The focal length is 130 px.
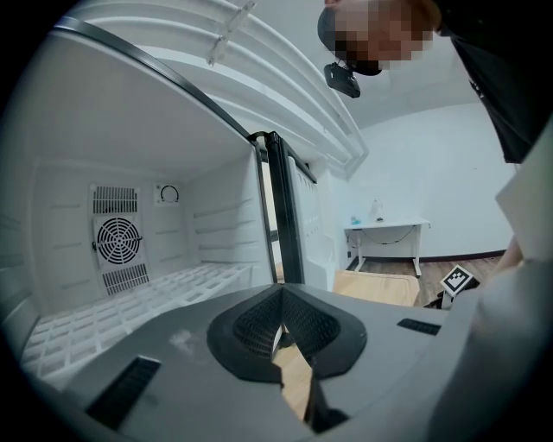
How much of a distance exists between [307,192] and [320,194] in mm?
1361

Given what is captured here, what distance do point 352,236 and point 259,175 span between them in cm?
214.3

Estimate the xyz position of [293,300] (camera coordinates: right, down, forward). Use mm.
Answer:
(11, 60, 88)

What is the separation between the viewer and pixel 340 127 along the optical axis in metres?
1.31

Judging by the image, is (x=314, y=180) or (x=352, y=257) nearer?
(x=314, y=180)

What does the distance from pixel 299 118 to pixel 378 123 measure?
1.77m

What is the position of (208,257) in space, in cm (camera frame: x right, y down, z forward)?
(-16.7, 8.9, 28.7)

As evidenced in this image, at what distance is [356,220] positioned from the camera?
2.09m

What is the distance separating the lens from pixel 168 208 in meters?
0.25

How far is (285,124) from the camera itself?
1.09m

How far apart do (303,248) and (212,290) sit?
18.2 cm

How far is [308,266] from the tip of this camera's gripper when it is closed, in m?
0.17

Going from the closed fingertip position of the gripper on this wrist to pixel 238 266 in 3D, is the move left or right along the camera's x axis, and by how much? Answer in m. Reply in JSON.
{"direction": "left", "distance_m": 0.087}

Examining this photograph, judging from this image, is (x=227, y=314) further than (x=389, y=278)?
No

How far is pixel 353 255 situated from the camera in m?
2.03

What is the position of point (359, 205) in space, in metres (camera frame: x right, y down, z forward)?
(1.429, -0.280, 2.092)

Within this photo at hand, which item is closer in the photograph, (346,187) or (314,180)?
(314,180)

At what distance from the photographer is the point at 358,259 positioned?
204.7 cm

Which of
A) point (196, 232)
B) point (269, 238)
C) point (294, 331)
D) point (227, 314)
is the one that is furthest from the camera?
point (196, 232)

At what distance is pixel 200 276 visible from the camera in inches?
8.07

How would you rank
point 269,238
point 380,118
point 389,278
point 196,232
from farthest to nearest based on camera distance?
point 380,118 > point 389,278 > point 196,232 > point 269,238

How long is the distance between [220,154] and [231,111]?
813mm

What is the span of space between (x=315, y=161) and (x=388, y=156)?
1323 mm

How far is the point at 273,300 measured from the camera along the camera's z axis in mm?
92

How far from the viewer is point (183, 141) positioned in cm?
15.9

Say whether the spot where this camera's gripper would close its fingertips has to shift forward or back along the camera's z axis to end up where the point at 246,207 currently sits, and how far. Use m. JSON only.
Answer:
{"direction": "forward", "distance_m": 0.136}

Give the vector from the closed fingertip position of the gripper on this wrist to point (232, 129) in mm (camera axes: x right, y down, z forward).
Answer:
(-81, -198, 65)
